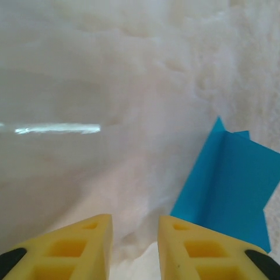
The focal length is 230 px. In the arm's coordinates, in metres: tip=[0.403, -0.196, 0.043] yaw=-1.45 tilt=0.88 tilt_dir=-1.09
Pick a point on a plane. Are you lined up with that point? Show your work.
Plane: pixel (225, 187)
Going straight down, the gripper lands at: (96, 207)
Offset right in the picture ≈ 0.112 m
Offset up in the picture ≈ -0.017 m (measured parallel to the ground, though from here the point appears above the landing spot)
Picture right, in the arm's axes = (cos(yaw), sin(yaw)) = (cos(-1.45), sin(-1.45)) = (0.121, -0.993)
Picture up, in the arm's axes = (-sin(yaw), cos(yaw)) = (0.993, 0.121)
Move = offset right * picture right + offset up * picture up = 0.112 * (0.121, -0.993) + (-0.017) * (0.993, 0.121) = (-0.003, -0.113) m
New position = tip + move = (0.403, -0.196) + (-0.003, -0.113) = (0.400, -0.309) m
Length of the move = sqrt((-0.003)^2 + (-0.113)^2) = 0.113 m
Lined up (within 0.02 m)? 0.113 >= 0.02, so no
